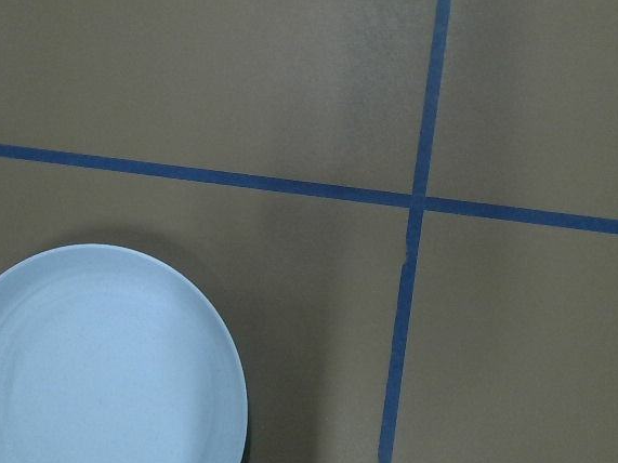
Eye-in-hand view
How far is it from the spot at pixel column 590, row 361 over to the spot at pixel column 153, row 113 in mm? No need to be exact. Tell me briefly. That's roughly 372 mm.
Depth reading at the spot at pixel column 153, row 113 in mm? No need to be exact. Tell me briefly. Roughly 392 mm from the viewpoint.
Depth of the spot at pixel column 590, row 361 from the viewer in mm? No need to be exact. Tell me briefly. 351 mm or so.
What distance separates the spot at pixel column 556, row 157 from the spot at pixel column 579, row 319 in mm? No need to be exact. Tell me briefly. Around 118 mm, point to point.
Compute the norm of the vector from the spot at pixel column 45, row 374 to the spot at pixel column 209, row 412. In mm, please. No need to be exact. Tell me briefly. Around 128 mm, point to point.
